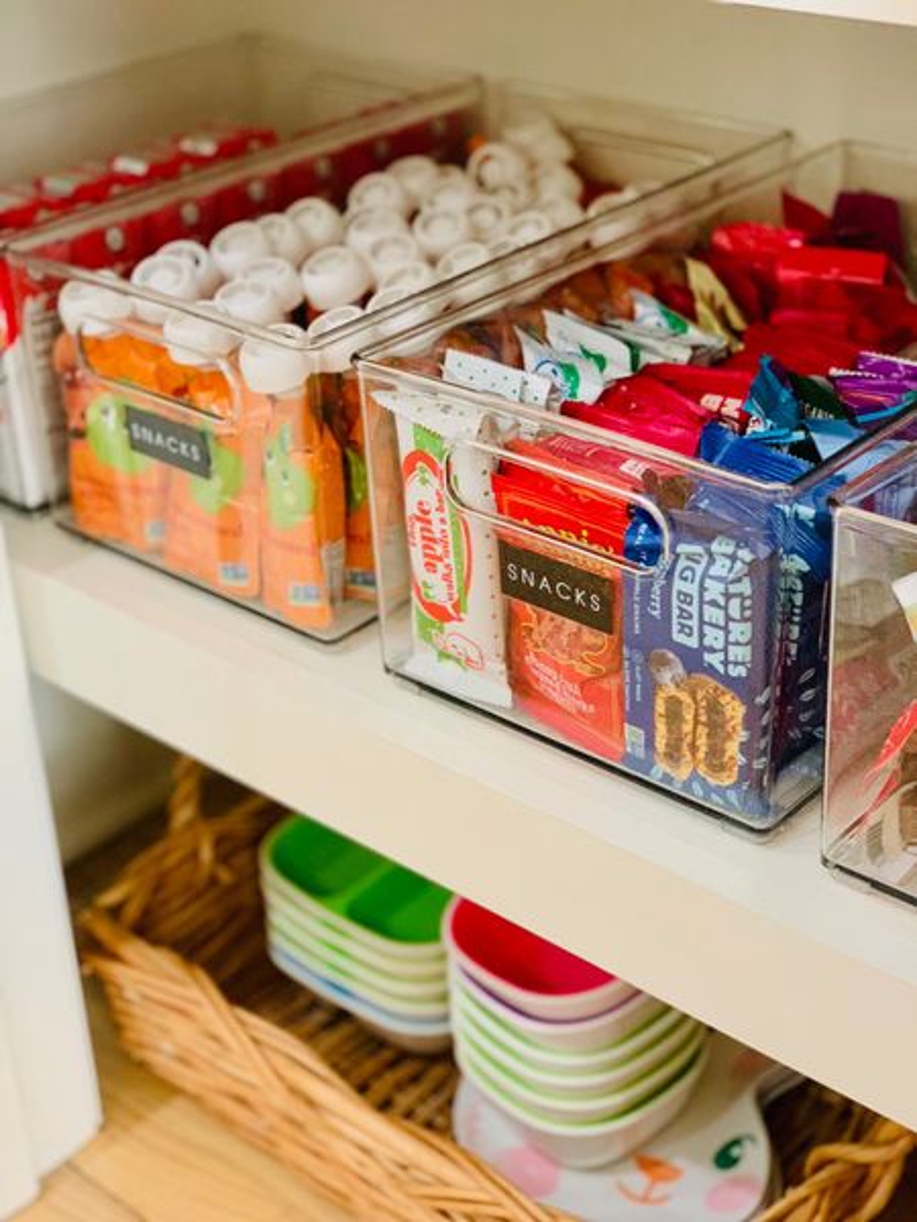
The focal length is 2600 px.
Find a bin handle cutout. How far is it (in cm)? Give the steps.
Position in the image: (547, 534)
Edge pixels: (443, 465), (671, 550)
Size in the image = sqrt((671 - 443)^2 + (550 - 465)^2) = 243 px
Real size ≈ 10.5 cm
Distance = focal length * real size / size in the image = 2600 * 10.5 / 243 = 112.3 cm
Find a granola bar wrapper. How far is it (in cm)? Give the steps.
Position in the image: (706, 664)
Edge pixels: (706, 514), (706, 803)
Size in the image = 803 - 514 = 289 px
Real size ≈ 12.0 cm
Distance = focal length * real size / size in the image = 2600 * 12.0 / 289 = 108.0 cm
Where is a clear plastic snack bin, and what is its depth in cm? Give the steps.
Position in the image: (286, 396)
Edge pixels: (66, 518), (714, 121)
Size in the image = sqrt((714 - 66)^2 + (518 - 121)^2) = 760 px
Real size ≈ 36.5 cm
Distance = focal length * real size / size in the image = 2600 * 36.5 / 760 = 124.9 cm
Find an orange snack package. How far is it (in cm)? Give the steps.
Position in the image: (296, 483)
Edge pixels: (276, 324), (312, 626)
Size in the image = sqrt((312 - 276)^2 + (626 - 324)^2) = 304 px
Real size ≈ 14.1 cm
Distance = focal length * real size / size in the image = 2600 * 14.1 / 304 = 120.6 cm
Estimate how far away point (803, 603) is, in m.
1.069
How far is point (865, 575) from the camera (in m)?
1.035
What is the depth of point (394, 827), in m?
1.204
